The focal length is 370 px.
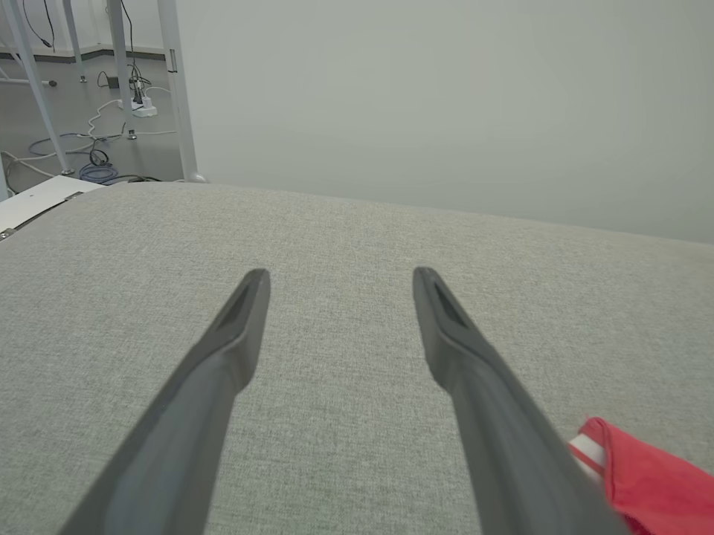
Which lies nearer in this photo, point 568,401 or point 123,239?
point 568,401

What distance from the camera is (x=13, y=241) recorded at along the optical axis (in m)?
0.30

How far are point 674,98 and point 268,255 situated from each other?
62.9 centimetres

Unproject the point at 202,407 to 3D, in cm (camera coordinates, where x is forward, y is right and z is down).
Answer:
(6.4, -2.8, 2.6)

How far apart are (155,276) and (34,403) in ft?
0.37

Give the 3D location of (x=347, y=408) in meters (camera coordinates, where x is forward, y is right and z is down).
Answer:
(0.205, -0.006, 0.079)

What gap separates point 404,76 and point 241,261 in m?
0.41

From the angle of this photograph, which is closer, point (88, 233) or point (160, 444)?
point (160, 444)

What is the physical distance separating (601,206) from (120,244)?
0.73 meters

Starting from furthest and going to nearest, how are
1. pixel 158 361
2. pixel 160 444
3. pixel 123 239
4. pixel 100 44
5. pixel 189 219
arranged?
pixel 100 44, pixel 189 219, pixel 123 239, pixel 158 361, pixel 160 444

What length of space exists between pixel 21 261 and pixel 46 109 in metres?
1.10

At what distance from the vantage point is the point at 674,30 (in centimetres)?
48.0

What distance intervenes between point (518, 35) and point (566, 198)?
286mm

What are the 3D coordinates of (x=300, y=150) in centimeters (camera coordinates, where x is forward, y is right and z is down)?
(62.5, -10.1, -20.8)

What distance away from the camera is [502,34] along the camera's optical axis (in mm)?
498

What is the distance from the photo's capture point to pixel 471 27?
0.49 meters

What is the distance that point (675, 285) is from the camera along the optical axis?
1.134 ft

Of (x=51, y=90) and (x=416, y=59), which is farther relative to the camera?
(x=51, y=90)

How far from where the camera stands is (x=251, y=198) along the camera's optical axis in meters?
0.40

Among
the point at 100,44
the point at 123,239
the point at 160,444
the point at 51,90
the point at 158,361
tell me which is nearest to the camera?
the point at 160,444

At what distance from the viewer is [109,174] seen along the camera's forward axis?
113.5 cm

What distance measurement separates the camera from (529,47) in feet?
1.66

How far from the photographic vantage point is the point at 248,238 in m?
0.32
